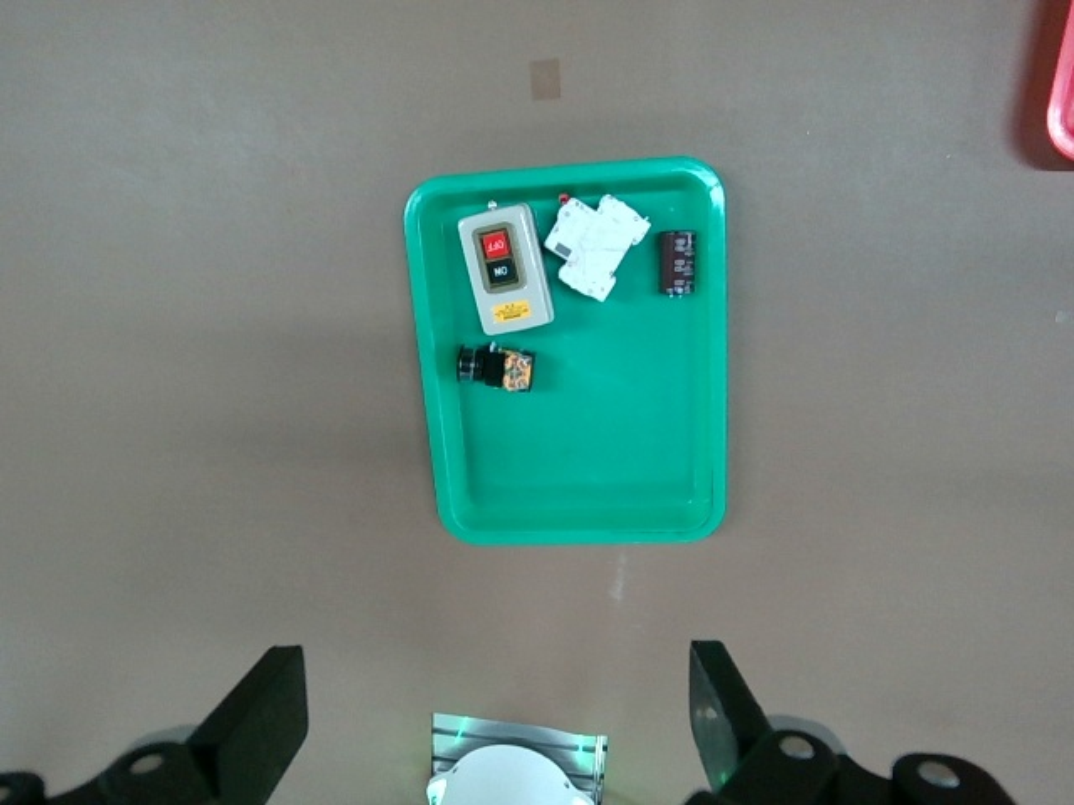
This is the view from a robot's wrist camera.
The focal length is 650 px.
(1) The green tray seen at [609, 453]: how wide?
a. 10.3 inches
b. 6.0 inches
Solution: a.
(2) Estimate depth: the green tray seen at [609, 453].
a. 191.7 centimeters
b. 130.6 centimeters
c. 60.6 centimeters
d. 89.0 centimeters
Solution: c.
